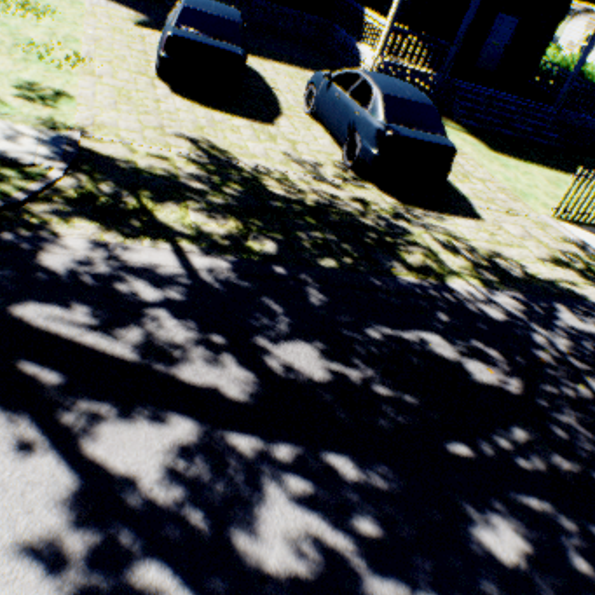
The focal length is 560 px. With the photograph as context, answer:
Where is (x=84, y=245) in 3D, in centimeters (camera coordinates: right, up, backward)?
(-247, 61, -643)

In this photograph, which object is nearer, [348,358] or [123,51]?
[348,358]

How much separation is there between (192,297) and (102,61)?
27.6 feet

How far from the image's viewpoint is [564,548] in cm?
502

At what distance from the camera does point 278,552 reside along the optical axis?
4126mm

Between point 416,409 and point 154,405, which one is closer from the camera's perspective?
point 154,405

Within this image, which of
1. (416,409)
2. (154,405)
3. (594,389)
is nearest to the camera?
(154,405)

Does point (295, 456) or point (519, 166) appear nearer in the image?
point (295, 456)

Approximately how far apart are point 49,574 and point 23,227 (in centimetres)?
411

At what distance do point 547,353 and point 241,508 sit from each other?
522cm

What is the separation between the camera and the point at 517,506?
5247 millimetres

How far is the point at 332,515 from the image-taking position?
4.53 metres

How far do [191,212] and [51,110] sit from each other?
140 inches

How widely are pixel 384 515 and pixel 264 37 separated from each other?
1914 cm

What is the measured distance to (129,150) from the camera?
29.1 feet

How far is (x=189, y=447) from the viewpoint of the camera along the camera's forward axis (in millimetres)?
4618

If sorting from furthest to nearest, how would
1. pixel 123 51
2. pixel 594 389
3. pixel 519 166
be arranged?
pixel 519 166
pixel 123 51
pixel 594 389

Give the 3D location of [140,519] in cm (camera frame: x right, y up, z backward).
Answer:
(-112, -158, -399)

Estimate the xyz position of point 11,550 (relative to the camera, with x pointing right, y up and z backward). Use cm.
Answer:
(-182, -161, -356)

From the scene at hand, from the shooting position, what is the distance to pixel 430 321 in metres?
7.44

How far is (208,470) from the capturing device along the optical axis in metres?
4.50

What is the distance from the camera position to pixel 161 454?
14.7 ft

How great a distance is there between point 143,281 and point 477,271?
550 centimetres
